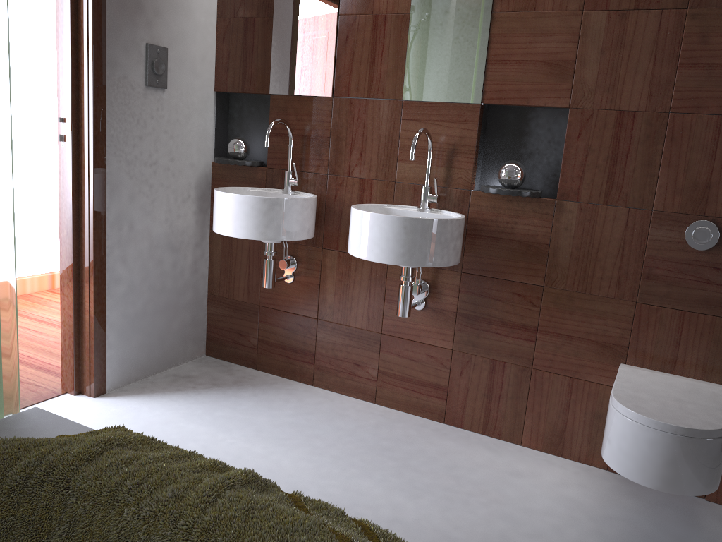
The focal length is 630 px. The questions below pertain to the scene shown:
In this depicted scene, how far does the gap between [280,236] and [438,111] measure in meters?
0.77

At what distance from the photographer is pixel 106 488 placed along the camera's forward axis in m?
1.03

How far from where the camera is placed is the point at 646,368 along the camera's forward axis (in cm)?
216

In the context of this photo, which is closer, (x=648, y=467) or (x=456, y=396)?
(x=648, y=467)

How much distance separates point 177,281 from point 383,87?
49.8 inches

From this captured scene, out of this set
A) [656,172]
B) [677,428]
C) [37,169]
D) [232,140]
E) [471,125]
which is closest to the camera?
[677,428]

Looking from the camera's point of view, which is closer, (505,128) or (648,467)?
(648,467)

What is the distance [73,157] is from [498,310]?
1706mm

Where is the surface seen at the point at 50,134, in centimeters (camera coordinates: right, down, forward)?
(-194, -85, 390)

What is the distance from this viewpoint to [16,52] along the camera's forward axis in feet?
11.9

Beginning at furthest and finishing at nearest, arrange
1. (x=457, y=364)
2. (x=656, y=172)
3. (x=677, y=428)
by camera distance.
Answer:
(x=457, y=364) > (x=656, y=172) > (x=677, y=428)

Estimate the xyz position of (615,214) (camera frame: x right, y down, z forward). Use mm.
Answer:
(872, -192, 2146)

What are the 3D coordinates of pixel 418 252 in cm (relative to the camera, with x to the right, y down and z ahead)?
(19, -6, 210)

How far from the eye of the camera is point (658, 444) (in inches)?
65.6

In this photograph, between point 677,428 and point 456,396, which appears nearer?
point 677,428

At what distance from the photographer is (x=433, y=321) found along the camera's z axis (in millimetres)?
2514

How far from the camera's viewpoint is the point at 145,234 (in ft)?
8.64

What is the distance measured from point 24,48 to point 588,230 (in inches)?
132

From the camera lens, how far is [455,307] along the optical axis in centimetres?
246

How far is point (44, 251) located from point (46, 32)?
4.39ft

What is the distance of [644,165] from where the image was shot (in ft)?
6.84

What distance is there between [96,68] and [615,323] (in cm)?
208

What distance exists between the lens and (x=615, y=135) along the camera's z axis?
2.11 meters
